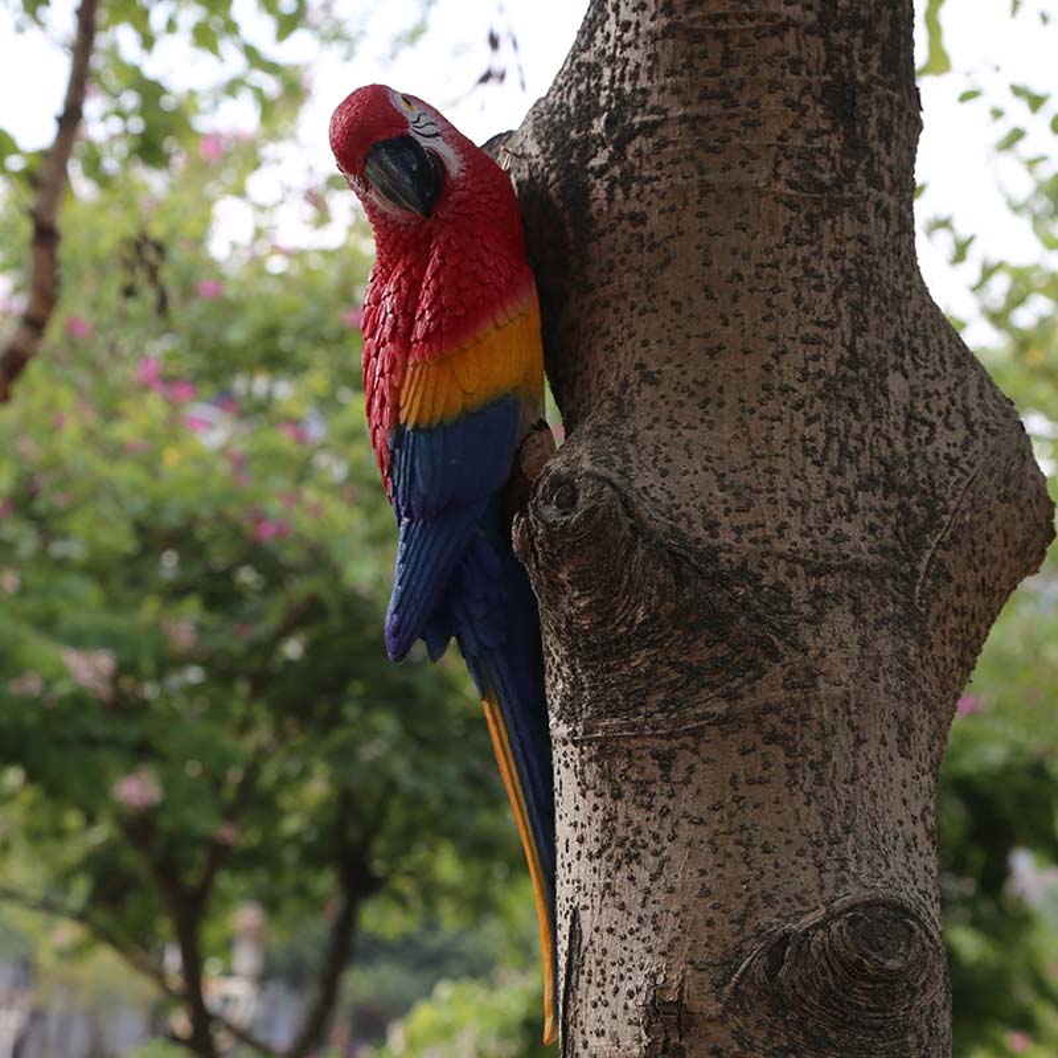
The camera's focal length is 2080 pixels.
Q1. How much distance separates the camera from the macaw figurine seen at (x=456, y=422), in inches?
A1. Approximately 31.6 in.

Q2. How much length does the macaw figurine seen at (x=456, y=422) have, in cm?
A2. It's about 37.0 cm long.

